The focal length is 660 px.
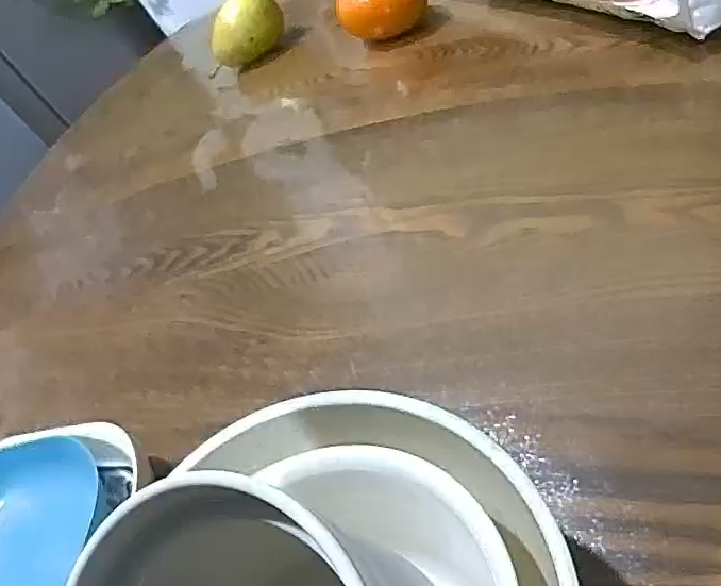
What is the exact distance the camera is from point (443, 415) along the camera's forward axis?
0.160 metres

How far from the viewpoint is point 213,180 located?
0.420 metres

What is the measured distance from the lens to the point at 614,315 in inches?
9.01

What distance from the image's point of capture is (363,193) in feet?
1.109

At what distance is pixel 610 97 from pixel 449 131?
0.283ft

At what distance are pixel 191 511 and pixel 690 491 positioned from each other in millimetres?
146

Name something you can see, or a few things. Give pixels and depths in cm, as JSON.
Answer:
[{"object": "smaller white bowl", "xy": [404, 528], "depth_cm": 14.6}, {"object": "blue dish", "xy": [11, 538], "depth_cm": 27.5}, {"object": "wide white dish", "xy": [510, 496], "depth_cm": 14.4}]

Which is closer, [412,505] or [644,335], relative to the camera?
[412,505]

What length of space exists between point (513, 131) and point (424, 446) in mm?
208

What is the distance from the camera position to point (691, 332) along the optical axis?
21.1 centimetres

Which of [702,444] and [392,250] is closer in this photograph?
[702,444]

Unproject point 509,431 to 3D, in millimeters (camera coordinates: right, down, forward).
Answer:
(51, 46, 217)

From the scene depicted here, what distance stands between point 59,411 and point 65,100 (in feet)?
3.795

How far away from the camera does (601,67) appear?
0.332m

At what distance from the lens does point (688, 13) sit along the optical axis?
297 mm

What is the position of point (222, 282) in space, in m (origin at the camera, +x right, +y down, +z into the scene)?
(-0.072, -0.007, 0.342)

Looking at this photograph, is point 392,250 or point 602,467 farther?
point 392,250

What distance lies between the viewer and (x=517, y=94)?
343 millimetres
